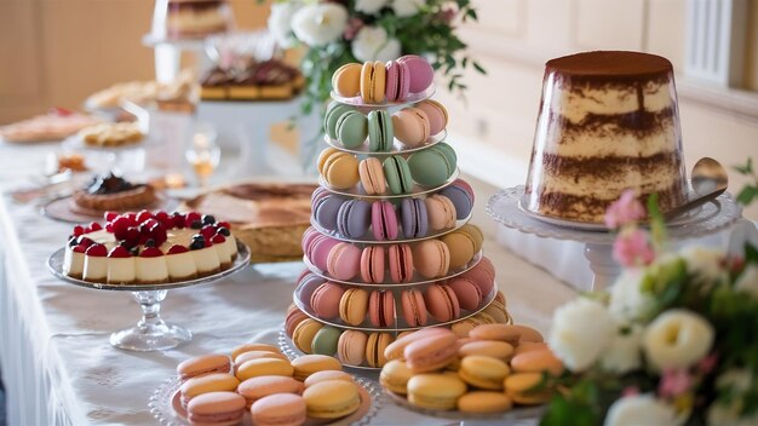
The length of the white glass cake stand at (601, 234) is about 0.31 meters.
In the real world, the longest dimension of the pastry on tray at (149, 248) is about 0.25 meters.
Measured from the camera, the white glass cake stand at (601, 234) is 2.10 meters away.
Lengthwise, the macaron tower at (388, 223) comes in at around 0.41 meters.
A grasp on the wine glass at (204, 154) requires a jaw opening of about 0.08 meters.
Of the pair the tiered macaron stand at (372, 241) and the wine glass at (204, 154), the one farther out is the wine glass.
